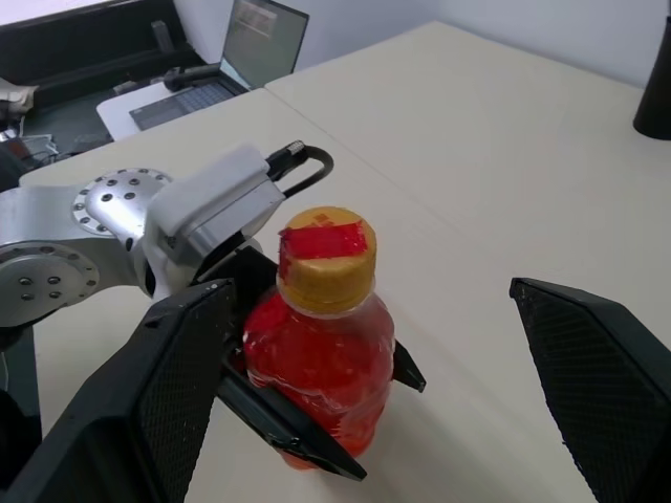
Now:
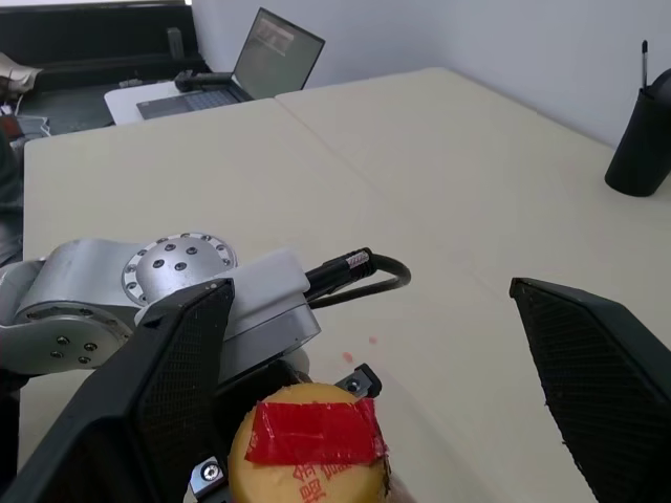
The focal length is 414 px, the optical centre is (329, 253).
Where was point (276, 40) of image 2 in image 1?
[258, 21]
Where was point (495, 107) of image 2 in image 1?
[485, 57]
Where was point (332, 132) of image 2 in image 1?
[321, 109]
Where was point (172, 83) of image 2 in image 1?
[162, 83]
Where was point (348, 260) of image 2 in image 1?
moved
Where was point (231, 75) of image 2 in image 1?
[219, 66]
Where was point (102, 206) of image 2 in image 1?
hidden
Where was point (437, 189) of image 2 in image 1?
[430, 152]
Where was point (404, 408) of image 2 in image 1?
hidden
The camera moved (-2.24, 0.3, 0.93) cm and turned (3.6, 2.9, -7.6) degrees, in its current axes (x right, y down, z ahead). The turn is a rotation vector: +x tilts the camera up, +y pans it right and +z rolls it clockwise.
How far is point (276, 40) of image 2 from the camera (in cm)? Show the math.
In image 1: (258, 21)
Lens distortion: small
With the camera's turn undone = (258, 21) rotated by (-3.6, -2.9, 7.6) degrees = (268, 44)
Shift in x = 268 - 276 = -8 px, too small to triangulate
Estimated depth ~ 100.4 cm
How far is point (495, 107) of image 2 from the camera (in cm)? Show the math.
In image 1: (485, 57)
Lens distortion: small
With the camera's turn undone = (485, 57) rotated by (-3.6, -2.9, 7.6) degrees = (480, 111)
Shift in x = 480 - 495 = -15 px
Pixels from centre = 480 - 329 = 151 px
Depth = (focal length * move right - pixels from centre * move ahead) / shift = (414 * (-2.24) - 151 * 0.93) / (-15) = (-927.36 - 140.43) / (-15) = -1067.79 / (-15) = 71.2 cm
